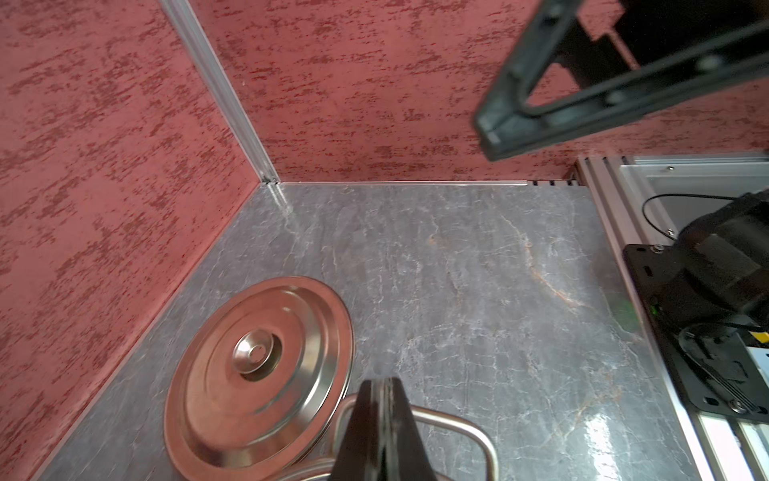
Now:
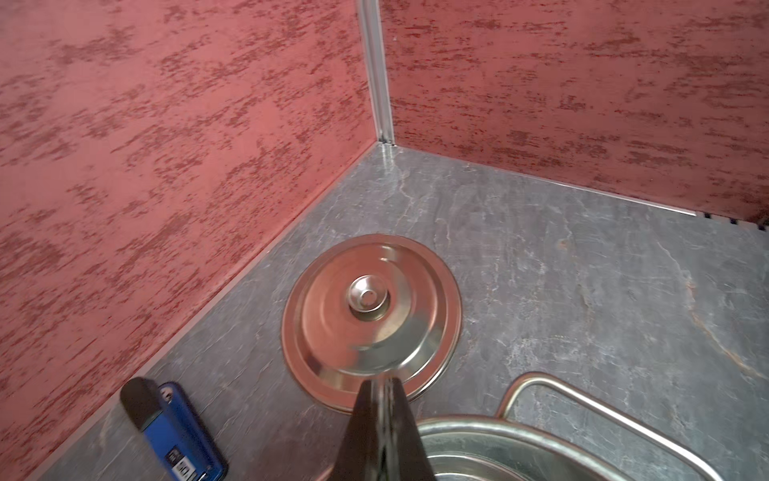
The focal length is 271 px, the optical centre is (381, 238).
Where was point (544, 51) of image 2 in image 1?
[376, 76]
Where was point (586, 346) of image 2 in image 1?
[459, 327]
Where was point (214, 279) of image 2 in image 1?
[73, 396]
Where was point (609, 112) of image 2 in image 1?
[443, 117]
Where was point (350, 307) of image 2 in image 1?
[237, 371]
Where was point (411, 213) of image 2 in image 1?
[298, 249]
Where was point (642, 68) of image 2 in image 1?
[451, 78]
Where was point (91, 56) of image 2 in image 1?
out of view
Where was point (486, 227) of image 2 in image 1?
[368, 242]
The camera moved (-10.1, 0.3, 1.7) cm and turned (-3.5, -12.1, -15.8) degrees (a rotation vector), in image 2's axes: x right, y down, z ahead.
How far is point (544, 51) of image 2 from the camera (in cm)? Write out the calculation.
Match in image 1: (376, 76)
Lens distortion: small, but non-square pixels can throw off triangulation
Depth ≈ 46.0 cm
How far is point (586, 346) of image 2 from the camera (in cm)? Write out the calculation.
Match in image 1: (459, 327)
Lens distortion: small
With the camera's turn undone = (459, 327) rotated by (3.5, 12.1, 15.8) degrees = (495, 342)
Shift in x = 495 - 586 = -91 px
Pixels from centre = 495 - 381 = 114 px
Depth = (focal length * move right - pixels from centre * move ahead) / shift = (271 * (-10.1) - 114 * 1.7) / (-91) = (-2737.1 - 193.8) / (-91) = -2930.9 / (-91) = 32.2 cm
